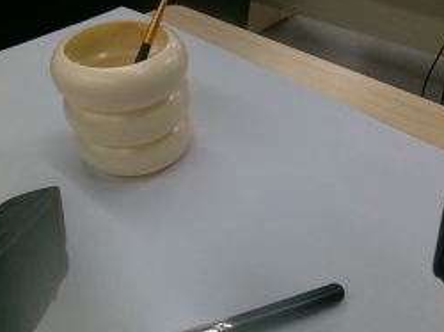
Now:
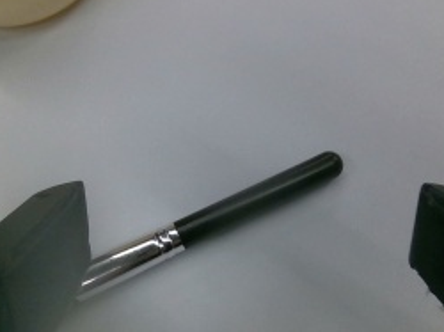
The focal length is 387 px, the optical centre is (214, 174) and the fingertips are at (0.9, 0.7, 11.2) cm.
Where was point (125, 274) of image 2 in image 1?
out of view
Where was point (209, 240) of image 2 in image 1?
out of view
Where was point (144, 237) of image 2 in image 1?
[205, 325]
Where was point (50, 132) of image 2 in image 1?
[138, 246]
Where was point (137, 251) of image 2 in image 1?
out of view
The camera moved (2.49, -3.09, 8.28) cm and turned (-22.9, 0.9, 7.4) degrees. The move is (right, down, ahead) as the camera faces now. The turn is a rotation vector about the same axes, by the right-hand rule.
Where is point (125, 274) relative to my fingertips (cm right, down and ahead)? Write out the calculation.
Match in image 1: out of view, so can't triangulate
Depth ≈ 15.0 cm
Right of the camera = (x - centre x) · depth / focal length = (125 - 214) · 15.0 / 387 = -3.4 cm
Down from the camera = (y - centre y) · depth / focal length = (274 - 174) · 15.0 / 387 = 3.9 cm
From the fingertips = (right, down, depth) - fingertips = (-3.4, 3.9, 15.0) - (0.9, 0.7, 11.2) = (-4.3, 3.2, 3.8) cm
Between the fingers? no
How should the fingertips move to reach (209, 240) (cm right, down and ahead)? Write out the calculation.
Match in image 1: out of view, so can't triangulate
Depth ≈ 16.0 cm
Right of the camera = (x - centre x) · depth / focal length = (209 - 214) · 16.0 / 387 = -0.2 cm
Down from the camera = (y - centre y) · depth / focal length = (240 - 174) · 16.0 / 387 = 2.7 cm
From the fingertips = (right, down, depth) - fingertips = (-0.2, 2.7, 16.0) - (0.9, 0.7, 11.2) = (-1.1, 2.0, 4.8) cm
Between the fingers? no
